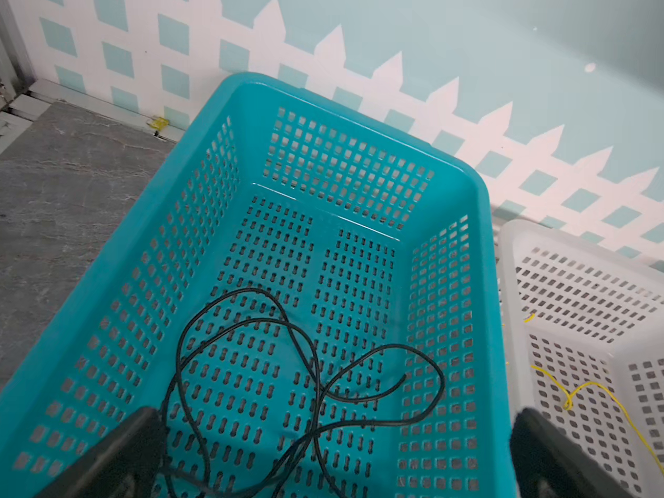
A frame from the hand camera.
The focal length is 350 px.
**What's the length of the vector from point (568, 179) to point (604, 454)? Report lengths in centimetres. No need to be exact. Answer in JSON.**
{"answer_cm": 26}

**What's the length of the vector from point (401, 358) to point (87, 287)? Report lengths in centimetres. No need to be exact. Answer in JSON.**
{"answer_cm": 25}

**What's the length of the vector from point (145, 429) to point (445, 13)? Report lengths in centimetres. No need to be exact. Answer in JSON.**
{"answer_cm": 33}

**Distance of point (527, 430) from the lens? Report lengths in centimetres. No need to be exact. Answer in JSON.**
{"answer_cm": 9}

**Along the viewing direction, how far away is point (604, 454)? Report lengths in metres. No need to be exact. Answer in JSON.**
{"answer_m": 0.35}

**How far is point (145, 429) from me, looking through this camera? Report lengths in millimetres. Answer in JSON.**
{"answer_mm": 91}

